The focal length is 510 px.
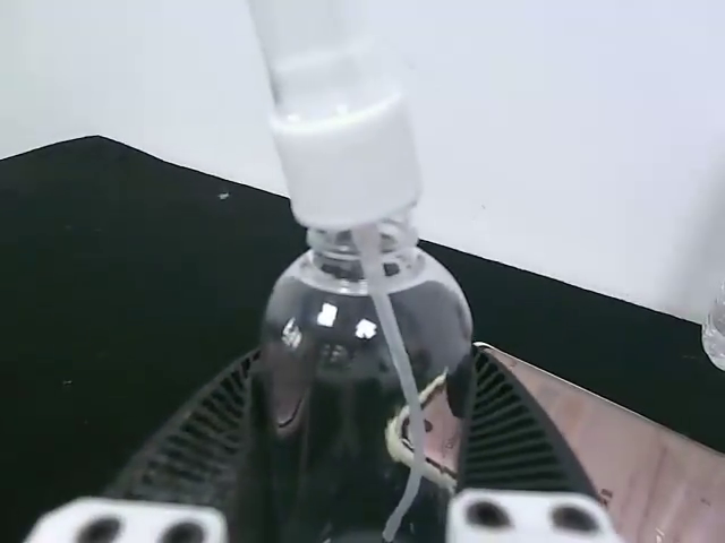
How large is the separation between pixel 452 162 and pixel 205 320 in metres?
0.188

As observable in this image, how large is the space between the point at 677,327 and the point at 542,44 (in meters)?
0.171

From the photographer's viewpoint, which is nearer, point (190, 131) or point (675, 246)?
point (675, 246)

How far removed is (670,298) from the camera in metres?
0.296

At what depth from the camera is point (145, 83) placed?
17.47 inches

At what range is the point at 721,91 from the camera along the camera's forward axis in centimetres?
25.6

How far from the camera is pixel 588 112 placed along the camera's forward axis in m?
0.289

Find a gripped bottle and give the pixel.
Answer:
(363, 307)

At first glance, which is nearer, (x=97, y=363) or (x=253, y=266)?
(x=97, y=363)

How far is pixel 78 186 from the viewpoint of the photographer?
1.184 feet

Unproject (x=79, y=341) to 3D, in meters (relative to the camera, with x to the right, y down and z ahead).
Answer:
(-0.123, 0.034, 0.229)

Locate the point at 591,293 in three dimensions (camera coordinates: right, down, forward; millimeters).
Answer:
(134, 16, 294)

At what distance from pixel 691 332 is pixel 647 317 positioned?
2.2 centimetres

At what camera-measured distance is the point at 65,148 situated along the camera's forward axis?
41.5 cm

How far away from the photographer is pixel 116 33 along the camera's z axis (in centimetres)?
44.3

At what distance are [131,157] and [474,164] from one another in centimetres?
26.8

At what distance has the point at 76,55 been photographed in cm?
47.9
